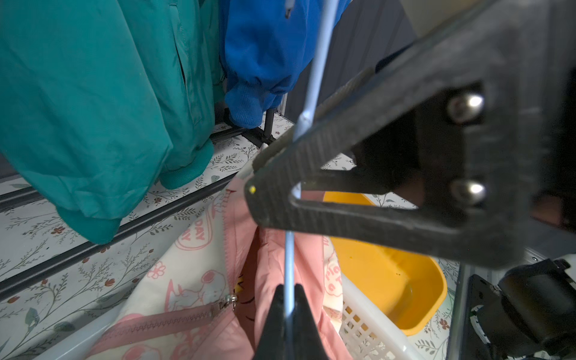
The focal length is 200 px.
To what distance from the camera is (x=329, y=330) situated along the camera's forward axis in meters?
0.144

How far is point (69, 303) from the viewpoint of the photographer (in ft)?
0.845

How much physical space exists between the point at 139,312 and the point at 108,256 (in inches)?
7.91

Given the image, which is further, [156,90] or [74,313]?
[74,313]

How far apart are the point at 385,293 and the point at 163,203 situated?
0.433 m

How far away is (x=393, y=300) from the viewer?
13.40 inches

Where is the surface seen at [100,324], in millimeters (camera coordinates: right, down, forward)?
(-157, 113, 168)

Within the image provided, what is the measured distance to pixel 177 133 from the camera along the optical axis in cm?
23.6

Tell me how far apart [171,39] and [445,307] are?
531mm

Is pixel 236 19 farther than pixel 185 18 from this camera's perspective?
No

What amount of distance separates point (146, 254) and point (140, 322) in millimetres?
182

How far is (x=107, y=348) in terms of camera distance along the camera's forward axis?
15.2 centimetres

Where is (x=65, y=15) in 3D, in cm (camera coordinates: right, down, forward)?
(-11.3, -7.8, 10.2)

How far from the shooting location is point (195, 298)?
18.9 cm

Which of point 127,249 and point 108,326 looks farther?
point 127,249

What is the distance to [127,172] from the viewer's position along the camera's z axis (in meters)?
0.155

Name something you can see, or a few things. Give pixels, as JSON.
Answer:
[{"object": "thin pale blue hanger", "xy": [313, 78]}]

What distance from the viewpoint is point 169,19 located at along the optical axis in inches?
7.19
